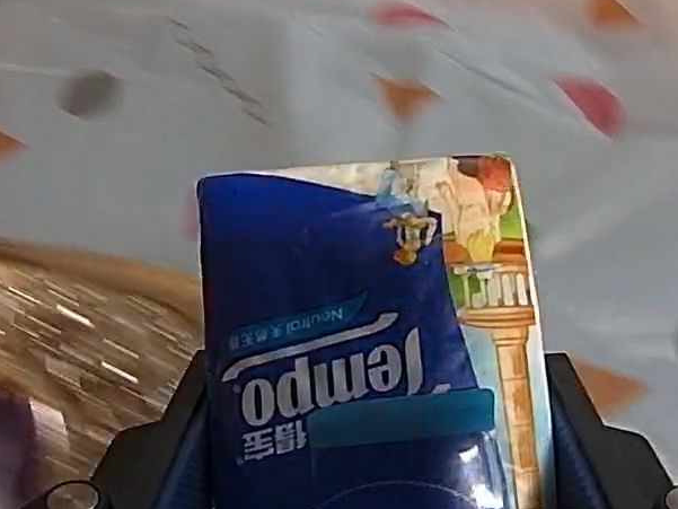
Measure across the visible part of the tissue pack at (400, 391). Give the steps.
Real size ≈ 5.1 cm
Edges: (208, 408), (547, 379)
Size in the image = √((547 − 208)² + (408 − 379)²) = 340 px
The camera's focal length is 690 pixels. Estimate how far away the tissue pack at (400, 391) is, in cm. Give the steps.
Distance = focal length × real size / size in the image = 690 × 5.1 / 340 = 10.3 cm
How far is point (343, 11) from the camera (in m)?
0.37
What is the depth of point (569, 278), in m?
0.28
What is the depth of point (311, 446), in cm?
9.3
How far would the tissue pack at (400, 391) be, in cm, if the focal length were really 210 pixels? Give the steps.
Distance = focal length × real size / size in the image = 210 × 5.1 / 340 = 3.1 cm
